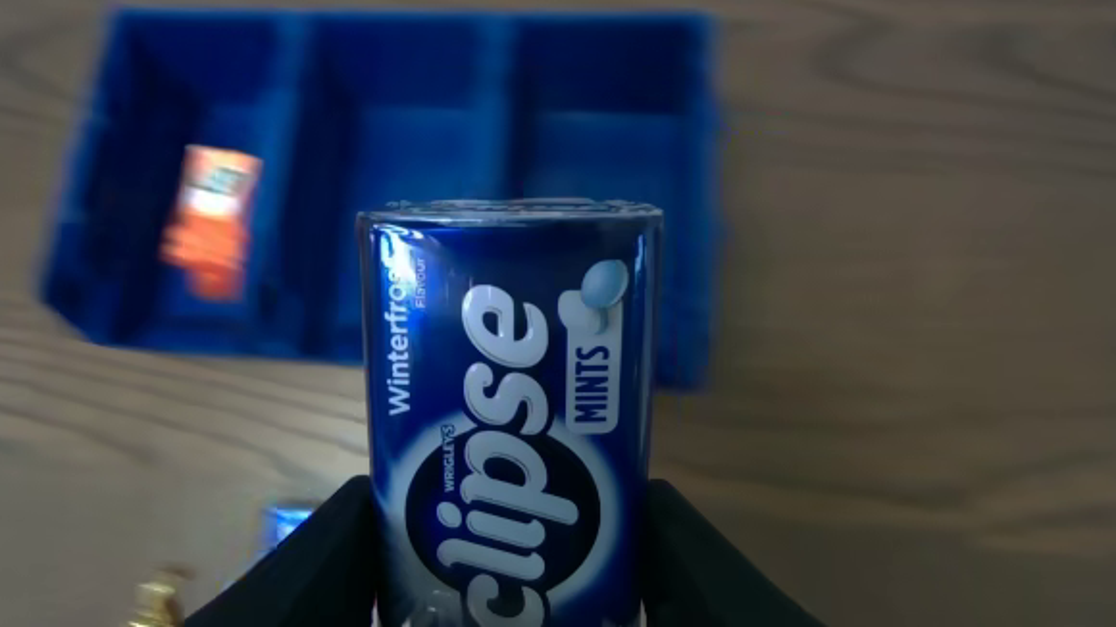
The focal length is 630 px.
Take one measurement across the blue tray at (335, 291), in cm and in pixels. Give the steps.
Actual size ≈ 29.6 cm
Edges: (72, 158), (716, 202)
Apparent size = √((716 - 72)² + (202 - 158)²) = 646 px
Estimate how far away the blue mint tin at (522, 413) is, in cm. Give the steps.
Actual size ≈ 3.3 cm
Edges: (370, 413), (649, 413)
Apparent size = 649 - 370 = 279 px
Distance = focal length × actual size / apparent size = 630 × 3.3 / 279 = 7.5 cm
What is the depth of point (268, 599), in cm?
6.1
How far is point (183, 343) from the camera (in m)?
0.33
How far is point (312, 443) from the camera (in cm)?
33.7
